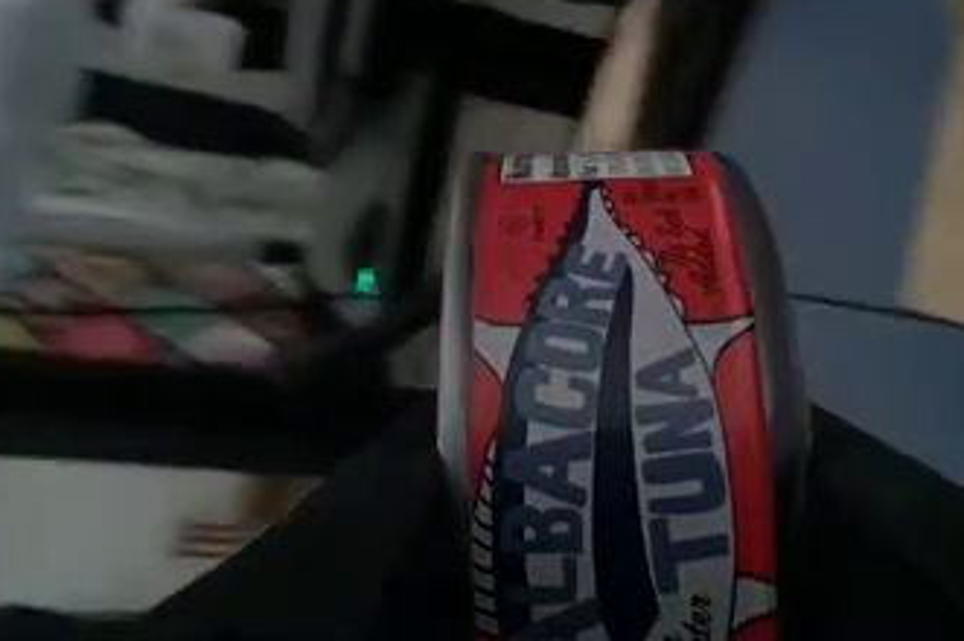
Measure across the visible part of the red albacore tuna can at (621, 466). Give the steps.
Actual size ≈ 3.0 cm
Opposite edges: (449, 466), (796, 466)
Size in the image = 796 − 449 = 347 px
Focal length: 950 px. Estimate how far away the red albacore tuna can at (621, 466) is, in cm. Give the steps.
Depth = focal length × actual size / size in the image = 950 × 3.0 / 347 = 8.2 cm
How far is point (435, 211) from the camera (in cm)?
114.1
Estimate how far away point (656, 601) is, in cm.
7.8
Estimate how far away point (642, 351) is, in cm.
8.3
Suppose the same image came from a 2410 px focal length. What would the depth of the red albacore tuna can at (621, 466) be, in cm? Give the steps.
Depth = focal length × actual size / size in the image = 2410 × 3.0 / 347 = 20.8 cm
